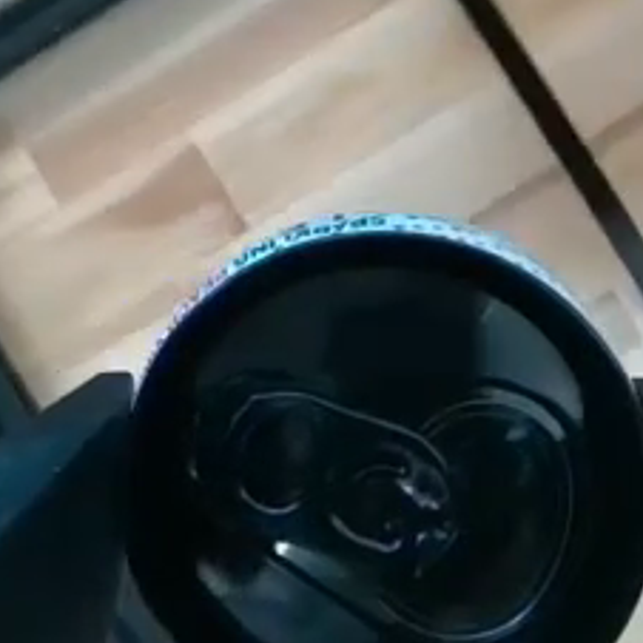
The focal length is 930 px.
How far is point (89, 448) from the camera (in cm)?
8.5
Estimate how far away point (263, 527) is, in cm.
9.5
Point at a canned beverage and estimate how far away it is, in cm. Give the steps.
Position in the image: (385, 448)
Edges: (132, 483), (641, 483)
Size in the image = 641 - 132 = 509 px
Physical size ≈ 5.2 cm
Depth = focal length · physical size / size in the image = 930 · 5.2 / 509 = 9.5 cm
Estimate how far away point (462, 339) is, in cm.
9.5
